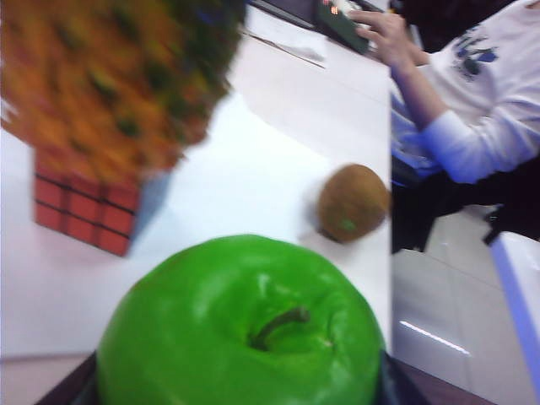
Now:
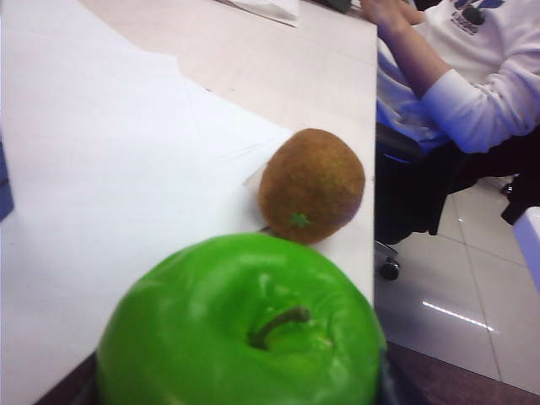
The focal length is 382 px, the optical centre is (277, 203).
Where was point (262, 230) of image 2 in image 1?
[316, 230]
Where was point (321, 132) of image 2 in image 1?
[363, 167]
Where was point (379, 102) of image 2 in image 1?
hidden
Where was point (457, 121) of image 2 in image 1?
[451, 155]
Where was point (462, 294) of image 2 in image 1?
[443, 311]
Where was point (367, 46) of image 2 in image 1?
[382, 87]
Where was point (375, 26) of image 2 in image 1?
[387, 67]
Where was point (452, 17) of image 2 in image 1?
[452, 64]
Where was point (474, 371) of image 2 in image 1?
[449, 381]
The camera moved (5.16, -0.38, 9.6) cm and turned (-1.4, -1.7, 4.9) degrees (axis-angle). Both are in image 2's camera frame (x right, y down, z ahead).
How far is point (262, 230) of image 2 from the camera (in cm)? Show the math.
Match in image 1: (316, 230)
Lens distortion: small
Without the rotation = (316, 230) rotated by (1.4, 1.7, -4.9) degrees = (329, 217)
Disparity in x = 329 − 262 = 67 px
Pixels from centre = 329 − 277 = 52 px
Depth = (focal length × move right − pixels from centre × move ahead) / disparity = (382 × 5.16 − 52 × 9.6) / 67 = (1971.12 − 499.2) / 67 = 1471.92 / 67 = 22.0 cm
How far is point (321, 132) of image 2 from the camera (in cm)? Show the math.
Match in image 1: (363, 167)
Lens distortion: small
Without the rotation = (363, 167) rotated by (1.4, 1.7, -4.9) degrees = (371, 149)
Disparity in x = 371 − 321 = 50 px
Pixels from centre = 371 − 277 = 94 px
Depth = (focal length × move right − pixels from centre × move ahead) / disparity = (382 × 5.16 − 94 × 9.6) / 50 = (1971.12 − 902.4) / 50 = 1068.72 / 50 = 21.4 cm
